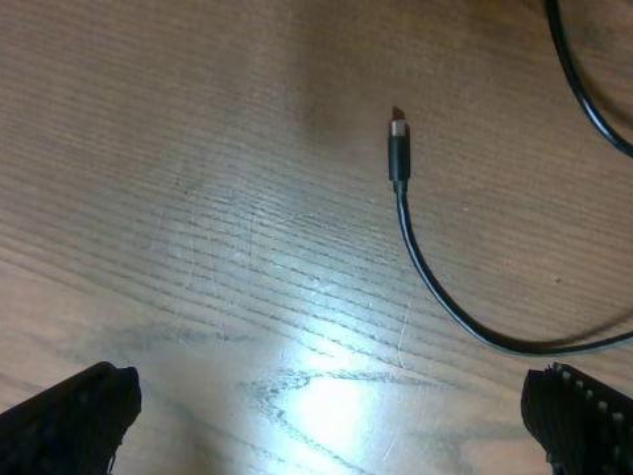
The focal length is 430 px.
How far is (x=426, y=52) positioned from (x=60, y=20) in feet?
0.542

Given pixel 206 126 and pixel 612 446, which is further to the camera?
pixel 206 126

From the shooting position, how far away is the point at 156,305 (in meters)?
0.235

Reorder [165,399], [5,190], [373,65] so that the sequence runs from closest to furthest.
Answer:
[373,65] → [5,190] → [165,399]

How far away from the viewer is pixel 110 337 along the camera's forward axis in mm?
243

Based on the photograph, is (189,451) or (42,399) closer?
(42,399)

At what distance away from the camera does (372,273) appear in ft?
0.719

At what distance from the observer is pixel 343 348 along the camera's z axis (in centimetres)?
23.4

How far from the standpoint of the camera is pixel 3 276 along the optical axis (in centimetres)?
23.7

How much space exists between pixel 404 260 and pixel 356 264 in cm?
2.4

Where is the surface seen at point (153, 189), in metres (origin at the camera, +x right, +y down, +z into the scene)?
(-0.081, -0.024, 0.216)

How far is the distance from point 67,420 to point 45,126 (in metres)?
0.180

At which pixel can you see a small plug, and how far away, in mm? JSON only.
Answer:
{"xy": [398, 136], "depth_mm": 197}

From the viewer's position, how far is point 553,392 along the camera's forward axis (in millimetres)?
89

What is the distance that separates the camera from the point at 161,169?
212mm

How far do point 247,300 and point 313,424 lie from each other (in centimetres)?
8.6

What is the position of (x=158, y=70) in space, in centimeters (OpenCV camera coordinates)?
(-7.2, -7.7, 19.9)

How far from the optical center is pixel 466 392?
0.773 feet
